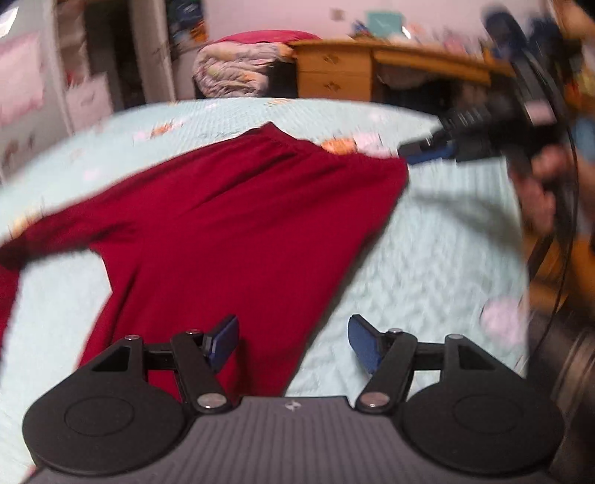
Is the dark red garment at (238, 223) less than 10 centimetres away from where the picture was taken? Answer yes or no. no
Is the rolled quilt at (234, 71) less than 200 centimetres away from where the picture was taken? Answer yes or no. yes
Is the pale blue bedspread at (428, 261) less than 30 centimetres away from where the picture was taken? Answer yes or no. yes
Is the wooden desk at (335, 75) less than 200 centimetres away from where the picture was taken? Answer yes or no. yes
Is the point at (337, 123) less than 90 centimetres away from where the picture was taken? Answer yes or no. yes
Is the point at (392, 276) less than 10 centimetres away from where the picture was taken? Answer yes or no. no
